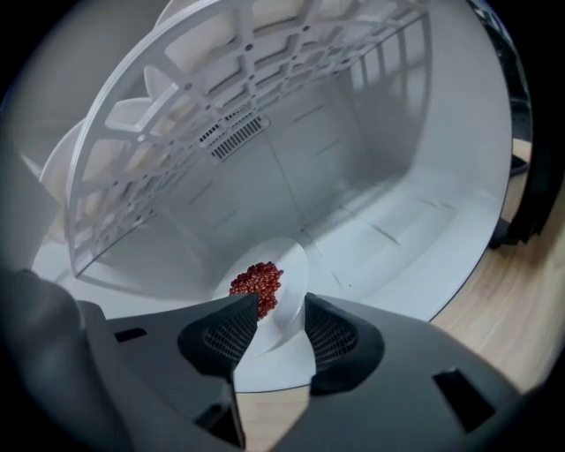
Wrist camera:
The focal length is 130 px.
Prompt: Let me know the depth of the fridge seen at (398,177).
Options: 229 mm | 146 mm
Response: 146 mm

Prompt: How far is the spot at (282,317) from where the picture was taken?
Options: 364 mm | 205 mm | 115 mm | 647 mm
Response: 115 mm

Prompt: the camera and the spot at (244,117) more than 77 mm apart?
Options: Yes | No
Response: Yes

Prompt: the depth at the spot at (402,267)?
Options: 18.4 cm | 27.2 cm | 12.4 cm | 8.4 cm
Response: 8.4 cm

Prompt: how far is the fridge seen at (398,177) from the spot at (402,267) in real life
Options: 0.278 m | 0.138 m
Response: 0.138 m

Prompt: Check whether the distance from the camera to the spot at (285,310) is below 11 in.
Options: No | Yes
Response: Yes

